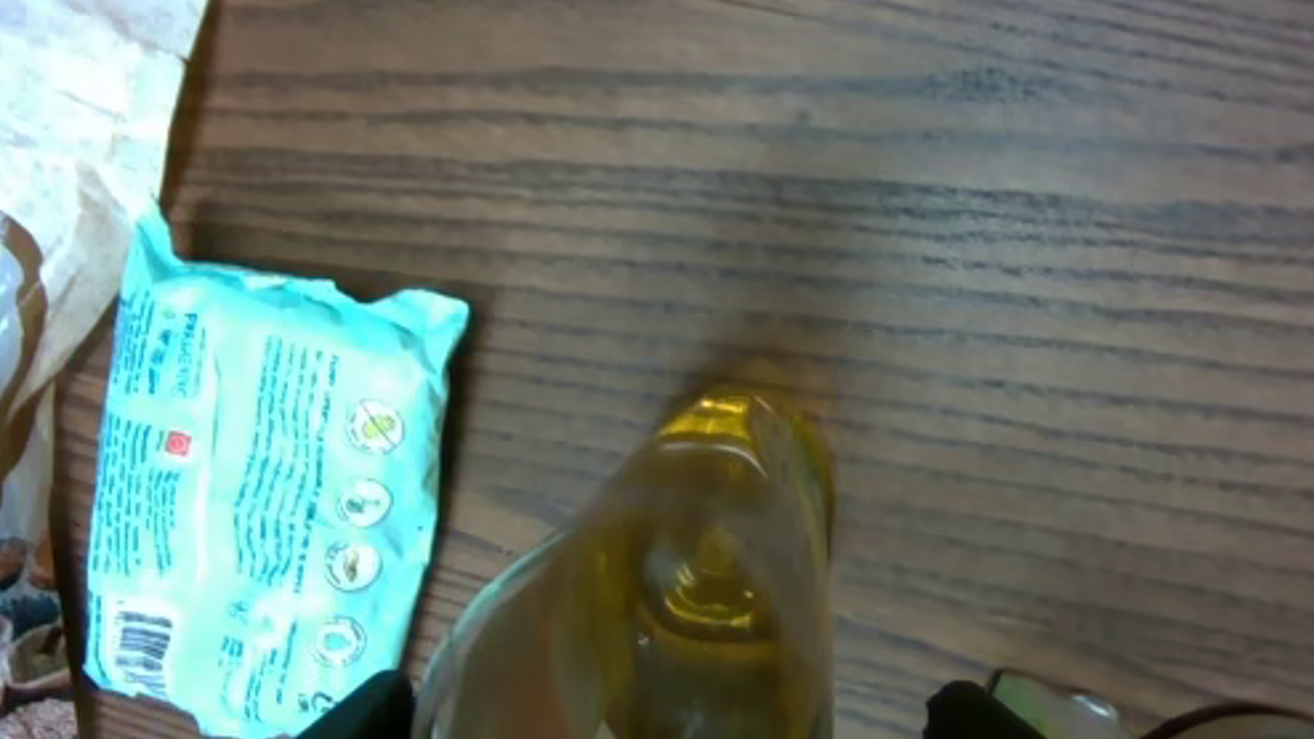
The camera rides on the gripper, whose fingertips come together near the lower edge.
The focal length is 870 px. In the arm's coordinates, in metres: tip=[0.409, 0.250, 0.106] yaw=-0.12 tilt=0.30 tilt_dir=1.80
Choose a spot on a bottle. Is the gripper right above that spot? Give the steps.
Bottle: at (621, 737)
Going straight down, the gripper lands at: (752, 486)
Error right in the image ~ -0.003 m
Error up in the image ~ 0.014 m, after correcting for the viewing angle (in raw pixels, the point is below the landing spot)
Image right, in the arm's axes = (cos(yaw), sin(yaw)) = (cos(-0.12), sin(-0.12)) = (0.993, -0.120)
Image up, in the arm's axes = (-sin(yaw), cos(yaw)) = (0.120, 0.993)
Move = error right * image right + error up * image up = -0.003 * (0.993, -0.120) + 0.014 * (0.120, 0.993) = (-0.001, 0.014) m
Goal = tip + move = (0.409, 0.250) + (-0.001, 0.014) = (0.408, 0.264) m
Length of the move = sqrt((-0.001)**2 + 0.014**2) = 0.014 m
Lined up (within 0.02 m)? 0.014 < 0.02, so yes
